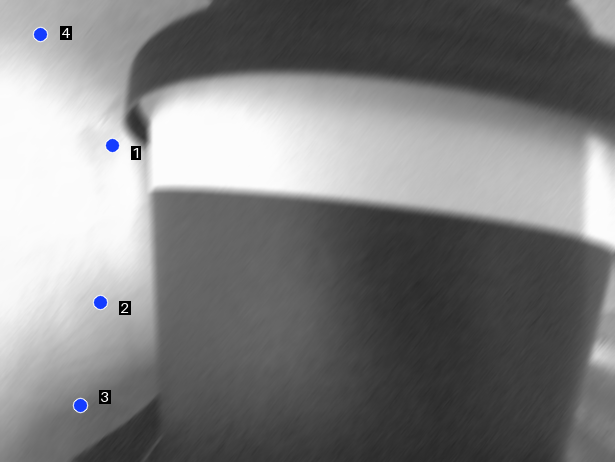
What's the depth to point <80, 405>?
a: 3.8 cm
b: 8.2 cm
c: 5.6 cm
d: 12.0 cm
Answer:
d: 12.0 cm
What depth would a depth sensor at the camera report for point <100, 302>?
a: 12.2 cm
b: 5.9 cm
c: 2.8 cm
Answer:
a: 12.2 cm
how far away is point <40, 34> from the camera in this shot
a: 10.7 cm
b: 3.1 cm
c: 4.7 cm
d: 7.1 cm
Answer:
a: 10.7 cm
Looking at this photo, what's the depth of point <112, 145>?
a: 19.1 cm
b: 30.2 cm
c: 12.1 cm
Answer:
c: 12.1 cm
